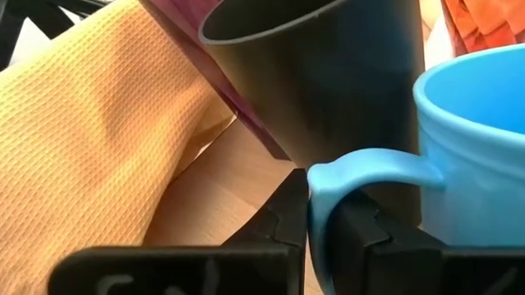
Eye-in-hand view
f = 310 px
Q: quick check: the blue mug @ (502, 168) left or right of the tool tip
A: Right, judging by the image.
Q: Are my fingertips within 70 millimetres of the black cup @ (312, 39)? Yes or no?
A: Yes.
